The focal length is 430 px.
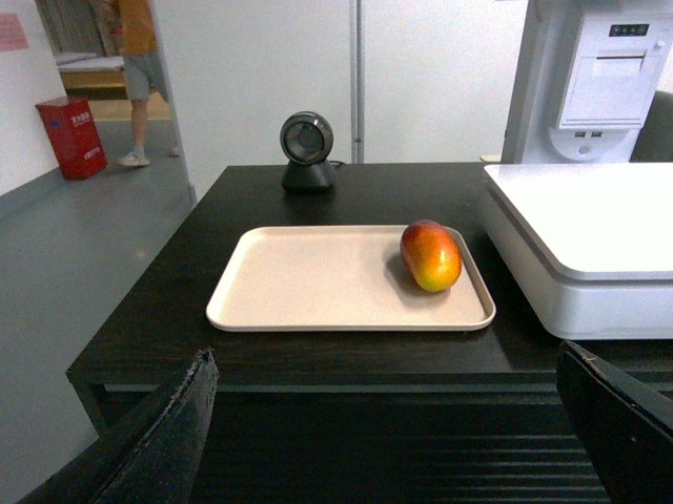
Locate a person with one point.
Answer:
[137, 74]

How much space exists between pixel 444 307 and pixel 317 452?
0.653 feet

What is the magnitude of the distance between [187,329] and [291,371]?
0.131 metres

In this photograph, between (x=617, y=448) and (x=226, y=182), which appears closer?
(x=617, y=448)

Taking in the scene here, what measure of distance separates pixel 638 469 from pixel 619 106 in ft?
2.177

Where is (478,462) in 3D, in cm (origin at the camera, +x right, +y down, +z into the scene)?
(13.4, 20.7, 42.8)

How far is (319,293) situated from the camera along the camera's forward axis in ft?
1.595

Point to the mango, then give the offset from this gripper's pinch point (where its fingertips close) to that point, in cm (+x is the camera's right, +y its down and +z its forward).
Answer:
(430, 256), offset (8.1, -2.7, 35.6)

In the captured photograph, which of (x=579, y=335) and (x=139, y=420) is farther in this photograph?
(x=579, y=335)

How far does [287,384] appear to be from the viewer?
389 mm

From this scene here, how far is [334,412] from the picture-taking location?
0.400 meters

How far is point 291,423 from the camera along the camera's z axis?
1.334ft

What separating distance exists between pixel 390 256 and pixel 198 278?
0.244 m

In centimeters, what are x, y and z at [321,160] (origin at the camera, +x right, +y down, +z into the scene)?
(-4.5, -17.6, 73.6)

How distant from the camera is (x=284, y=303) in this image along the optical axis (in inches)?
18.50

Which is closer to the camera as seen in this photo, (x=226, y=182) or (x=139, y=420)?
(x=139, y=420)

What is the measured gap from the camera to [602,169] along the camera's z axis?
0.567 m

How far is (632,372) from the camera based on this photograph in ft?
1.226

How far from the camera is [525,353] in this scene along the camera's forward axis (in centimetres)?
39.5
